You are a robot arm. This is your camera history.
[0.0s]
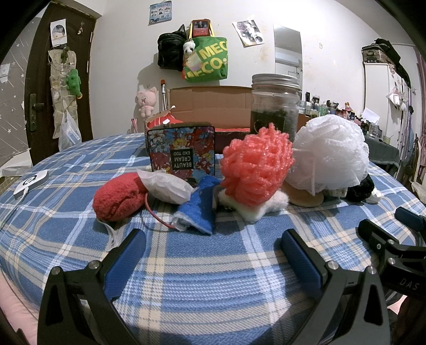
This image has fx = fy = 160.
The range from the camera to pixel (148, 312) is 0.060 m.
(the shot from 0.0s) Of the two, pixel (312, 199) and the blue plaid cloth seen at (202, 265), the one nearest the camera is the blue plaid cloth seen at (202, 265).
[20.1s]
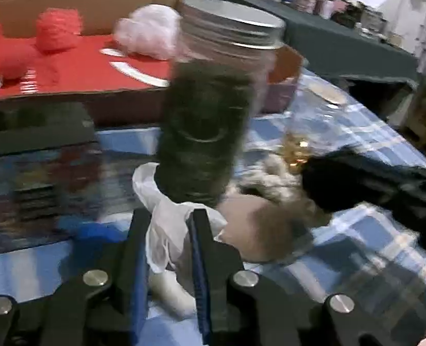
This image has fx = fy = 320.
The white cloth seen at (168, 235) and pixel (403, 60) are 1.735 m apart.
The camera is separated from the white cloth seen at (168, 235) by 0.119 m.
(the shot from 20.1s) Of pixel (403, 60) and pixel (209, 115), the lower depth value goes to pixel (209, 115).
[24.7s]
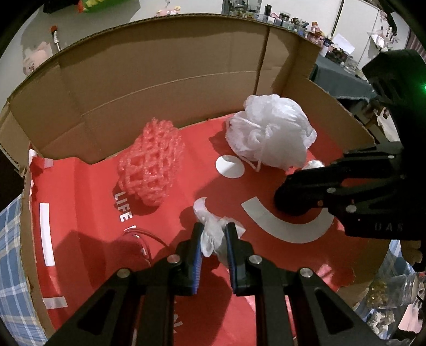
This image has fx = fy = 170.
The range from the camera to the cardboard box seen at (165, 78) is 0.143 m.
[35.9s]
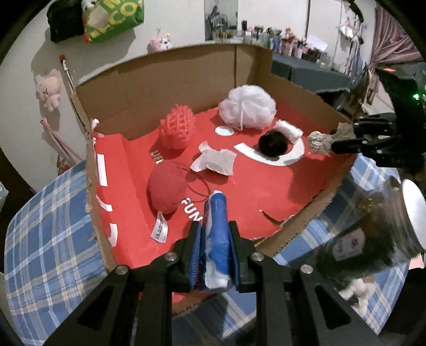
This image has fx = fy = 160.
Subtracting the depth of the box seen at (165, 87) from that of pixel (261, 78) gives 0.073 m.
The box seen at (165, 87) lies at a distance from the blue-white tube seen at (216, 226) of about 0.236 m.
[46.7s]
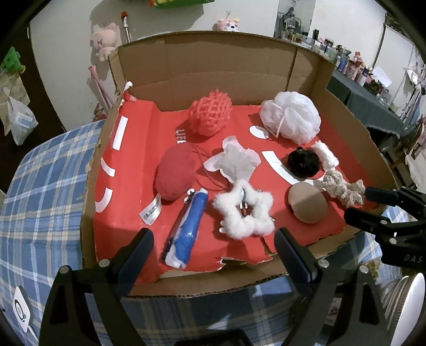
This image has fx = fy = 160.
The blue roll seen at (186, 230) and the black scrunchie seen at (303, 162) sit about 0.152 m from each other.
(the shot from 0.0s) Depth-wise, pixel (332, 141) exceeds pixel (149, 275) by 0.024 m.
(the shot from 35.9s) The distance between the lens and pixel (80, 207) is 0.180 m.
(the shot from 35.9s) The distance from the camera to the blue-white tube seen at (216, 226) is 0.105 m.
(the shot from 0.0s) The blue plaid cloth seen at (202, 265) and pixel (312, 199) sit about 0.127 m from each other.
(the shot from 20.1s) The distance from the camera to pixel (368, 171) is 0.156 m.
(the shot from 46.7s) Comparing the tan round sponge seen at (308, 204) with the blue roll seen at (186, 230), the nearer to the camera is the blue roll.
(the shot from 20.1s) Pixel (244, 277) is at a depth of 0.083 m.
